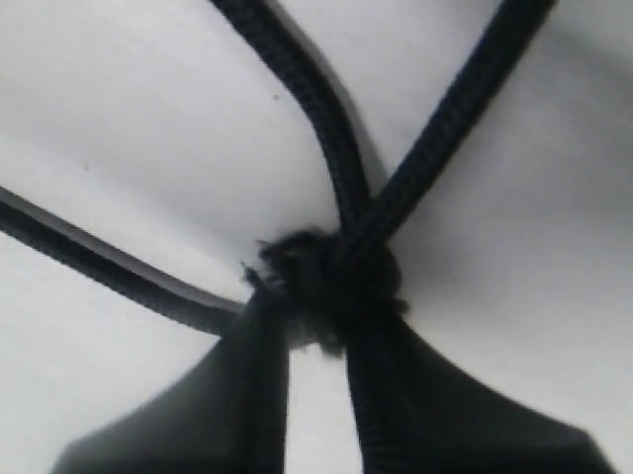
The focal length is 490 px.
(1) The spot at pixel (x=529, y=421) — depth (cm)? Round it.
Solution: Depth: 6 centimetres.
(2) For this image, determine the depth of the spot at pixel (x=590, y=156). I need it in cm. Round it.
Solution: Somewhere near 9 centimetres.
(3) Estimate the camera's range to the spot at pixel (x=360, y=322). I need it in cm. Round it.
Solution: Looks like 12 centimetres.
(4) Please estimate how far the spot at pixel (x=614, y=105) lies from the spot at pixel (x=421, y=140). I need it in cm. Round it.
Solution: Best guess: 3 centimetres.
(5) The spot at pixel (x=458, y=381) or the spot at pixel (x=421, y=140), which one's closer?
Solution: I'd say the spot at pixel (x=458, y=381).
(6) So how far is the spot at pixel (x=360, y=322) from the spot at pixel (x=52, y=48) (cm)? Round it.
Solution: About 9 centimetres.
